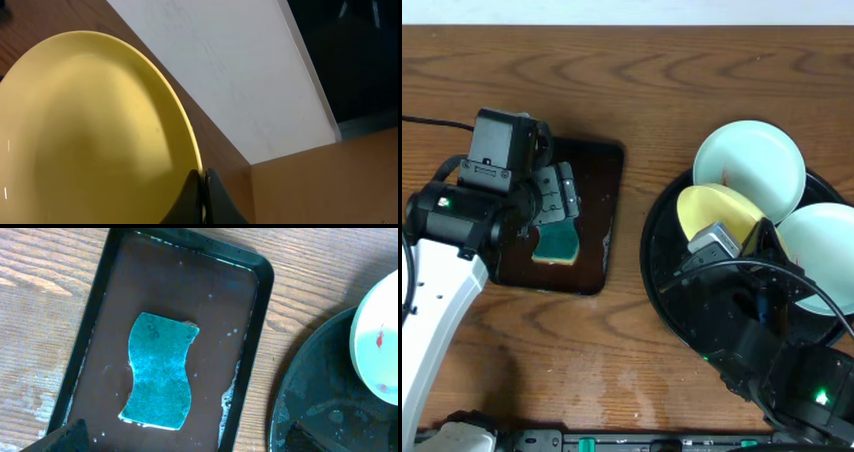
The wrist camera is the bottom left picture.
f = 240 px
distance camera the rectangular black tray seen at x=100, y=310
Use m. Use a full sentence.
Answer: The z-distance from the camera to the rectangular black tray seen at x=100, y=310 is 0.271 meters.
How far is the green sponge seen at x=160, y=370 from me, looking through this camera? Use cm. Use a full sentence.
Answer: The z-distance from the camera to the green sponge seen at x=160, y=370 is 27.9 centimeters.
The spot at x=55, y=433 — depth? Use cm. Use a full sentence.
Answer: Looking through the camera, the spot at x=55, y=433 is about 7.4 centimeters away.
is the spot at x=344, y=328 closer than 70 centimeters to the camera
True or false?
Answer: True.
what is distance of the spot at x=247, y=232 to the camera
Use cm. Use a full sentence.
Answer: The distance from the camera to the spot at x=247, y=232 is 32.1 centimeters.
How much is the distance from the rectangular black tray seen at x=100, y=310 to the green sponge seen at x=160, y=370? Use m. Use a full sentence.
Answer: From the rectangular black tray seen at x=100, y=310 to the green sponge seen at x=160, y=370 it is 0.096 meters.
